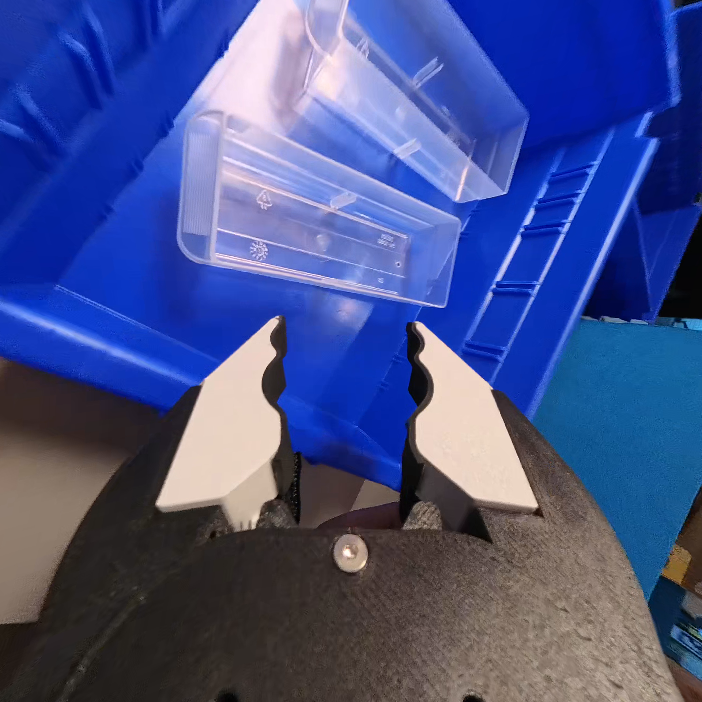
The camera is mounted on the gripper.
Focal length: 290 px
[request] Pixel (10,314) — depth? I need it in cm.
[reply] 8.4
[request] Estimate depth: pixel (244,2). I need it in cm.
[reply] 12.7
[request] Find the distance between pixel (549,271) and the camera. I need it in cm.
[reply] 18.1
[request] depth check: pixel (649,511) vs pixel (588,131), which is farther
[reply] pixel (649,511)
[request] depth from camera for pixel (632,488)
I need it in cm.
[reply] 30.7
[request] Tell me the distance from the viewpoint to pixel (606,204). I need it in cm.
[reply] 17.5
